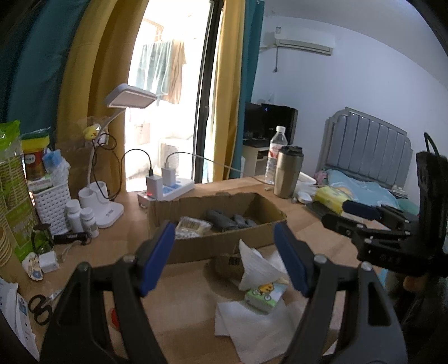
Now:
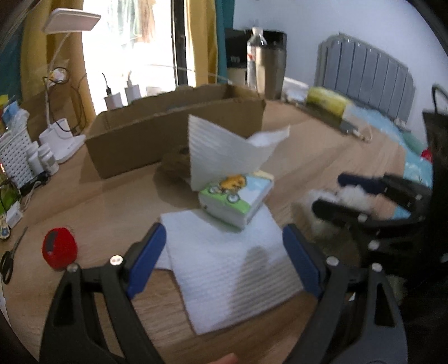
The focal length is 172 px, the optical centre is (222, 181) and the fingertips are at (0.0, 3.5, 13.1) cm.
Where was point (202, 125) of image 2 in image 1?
[254, 258]
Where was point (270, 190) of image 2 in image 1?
[285, 289]
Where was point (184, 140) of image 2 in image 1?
[230, 250]
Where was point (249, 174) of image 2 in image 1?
[275, 282]
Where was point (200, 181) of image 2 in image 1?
[247, 286]
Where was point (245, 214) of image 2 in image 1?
[273, 306]
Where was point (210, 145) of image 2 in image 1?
[259, 271]
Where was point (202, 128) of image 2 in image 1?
[255, 258]
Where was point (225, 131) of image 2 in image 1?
[267, 262]
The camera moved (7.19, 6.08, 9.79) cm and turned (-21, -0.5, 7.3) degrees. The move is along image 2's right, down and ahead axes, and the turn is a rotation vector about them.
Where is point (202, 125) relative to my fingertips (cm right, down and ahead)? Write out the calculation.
In image 1: (254, 258)
Lens distortion: too large to triangulate
Depth by eye ≈ 14.1 cm
Right of the camera ≈ -1.8 cm
Down from the camera ≈ -4.8 cm
Offset = (right, down, depth) - fingertips = (-1.8, -4.8, 14.1) - (0.0, 3.5, 13.1) = (-1.8, -8.3, 1.0) cm
If I closed now, would that point be between the fingertips? no
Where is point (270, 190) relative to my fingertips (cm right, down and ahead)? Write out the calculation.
In image 1: (285, 289)
Lens distortion: too large to triangulate
Depth by eye ≈ 17.0 cm
Right of the camera = (x - centre x) * depth / focal length = (270 - 222) * 17.0 / 172 = 4.7 cm
Down from the camera = (y - centre y) * depth / focal length = (190 - 181) * 17.0 / 172 = 0.9 cm
Offset = (right, down, depth) - fingertips = (4.7, 0.9, 17.0) - (0.0, 3.5, 13.1) = (4.7, -2.6, 3.9) cm
If I closed now, would that point be between the fingertips? no
